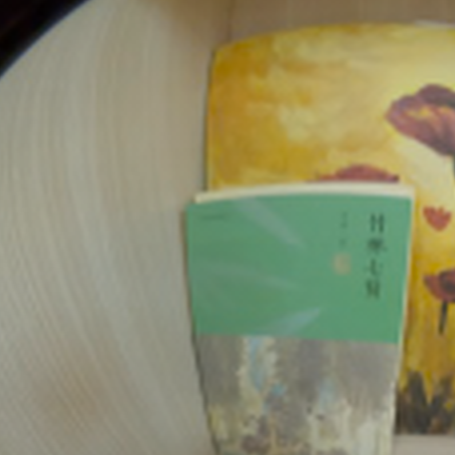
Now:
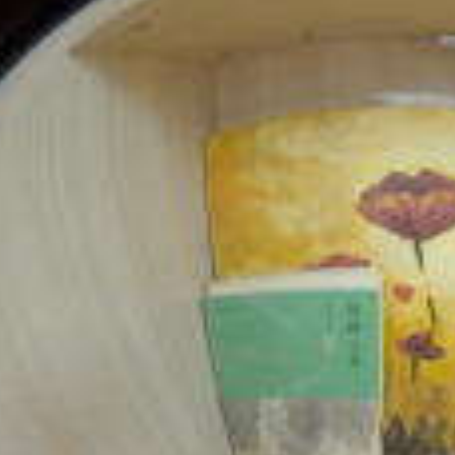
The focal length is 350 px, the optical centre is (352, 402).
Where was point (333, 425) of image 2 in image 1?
[336, 375]
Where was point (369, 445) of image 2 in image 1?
[380, 406]
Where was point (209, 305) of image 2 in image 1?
[191, 214]
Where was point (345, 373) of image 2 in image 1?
[358, 306]
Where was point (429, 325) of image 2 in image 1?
out of view
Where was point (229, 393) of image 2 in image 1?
[206, 328]
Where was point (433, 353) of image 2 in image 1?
out of view
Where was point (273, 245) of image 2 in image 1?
[279, 152]
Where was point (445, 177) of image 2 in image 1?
out of view
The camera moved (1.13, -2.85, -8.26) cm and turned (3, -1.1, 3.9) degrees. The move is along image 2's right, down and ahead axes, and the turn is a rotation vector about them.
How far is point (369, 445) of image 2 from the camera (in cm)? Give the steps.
Same point in image 1: (380, 406)
Lens distortion: small
With the camera's turn undone = (380, 406) rotated by (-3, 1.1, -3.9) degrees = (388, 422)
Shift in y = 422 - 445 = -23 px
Pixels from centre = 422 - 402 = 20 px
Depth = (focal length * move down - pixels from centre * move ahead) / shift = (350 * (-2.85) - 20 * (-8.26)) / (-23) = (-997.5 - (-165.2)) / (-23) = -832.3 / (-23) = 36.2 cm
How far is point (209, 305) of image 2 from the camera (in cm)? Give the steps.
Same point in image 1: (191, 214)
Lens distortion: too large to triangulate
Depth by eye: about 30.6 cm
